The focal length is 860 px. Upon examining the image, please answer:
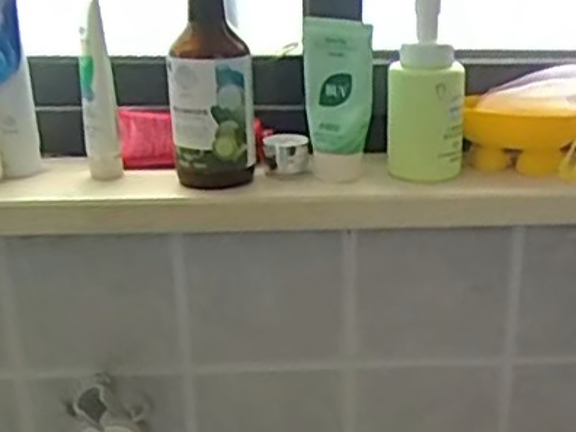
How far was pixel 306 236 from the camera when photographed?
716mm

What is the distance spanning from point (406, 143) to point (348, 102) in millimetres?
59

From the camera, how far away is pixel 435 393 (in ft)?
2.618

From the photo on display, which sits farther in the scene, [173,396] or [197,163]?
[173,396]

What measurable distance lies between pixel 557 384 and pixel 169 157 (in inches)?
16.33

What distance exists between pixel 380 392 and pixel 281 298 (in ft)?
0.450

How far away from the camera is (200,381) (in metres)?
0.796

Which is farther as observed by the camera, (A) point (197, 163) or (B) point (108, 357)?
(B) point (108, 357)

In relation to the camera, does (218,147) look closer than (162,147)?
Yes

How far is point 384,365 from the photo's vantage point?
0.786 meters

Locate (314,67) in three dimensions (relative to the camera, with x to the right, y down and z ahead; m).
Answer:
(0.023, -0.125, 0.732)

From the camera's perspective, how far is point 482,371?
788 millimetres

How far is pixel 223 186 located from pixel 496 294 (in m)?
0.259

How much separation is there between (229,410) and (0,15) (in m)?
0.392

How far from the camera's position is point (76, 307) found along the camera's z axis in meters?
0.766

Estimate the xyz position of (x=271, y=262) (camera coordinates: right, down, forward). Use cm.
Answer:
(-1.3, 3.9, 73.0)

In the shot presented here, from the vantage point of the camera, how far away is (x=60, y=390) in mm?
803

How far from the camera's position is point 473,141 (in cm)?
75.3

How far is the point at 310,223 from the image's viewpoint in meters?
0.710

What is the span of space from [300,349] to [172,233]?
0.535 ft

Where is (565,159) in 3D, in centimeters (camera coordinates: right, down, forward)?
(24.4, -5.0, 74.0)
